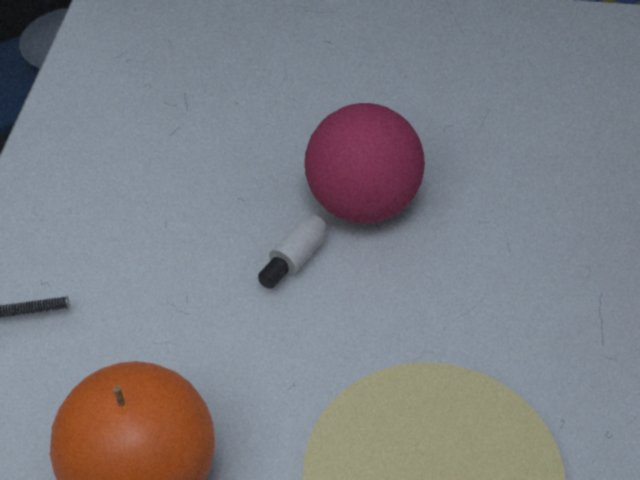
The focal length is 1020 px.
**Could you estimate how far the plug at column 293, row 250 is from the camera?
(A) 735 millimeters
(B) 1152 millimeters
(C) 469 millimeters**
(C)

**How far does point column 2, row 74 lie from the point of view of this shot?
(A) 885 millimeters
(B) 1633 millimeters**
(B)

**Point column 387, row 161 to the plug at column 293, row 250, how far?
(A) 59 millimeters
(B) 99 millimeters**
(A)

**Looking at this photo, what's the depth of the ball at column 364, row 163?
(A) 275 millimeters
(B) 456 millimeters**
(B)

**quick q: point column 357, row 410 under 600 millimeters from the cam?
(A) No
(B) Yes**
(B)

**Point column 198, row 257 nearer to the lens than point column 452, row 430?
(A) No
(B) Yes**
(A)

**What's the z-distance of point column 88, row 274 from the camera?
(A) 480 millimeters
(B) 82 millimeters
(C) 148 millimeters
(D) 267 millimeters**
(A)

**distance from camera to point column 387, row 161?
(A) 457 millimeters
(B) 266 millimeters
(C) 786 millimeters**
(A)

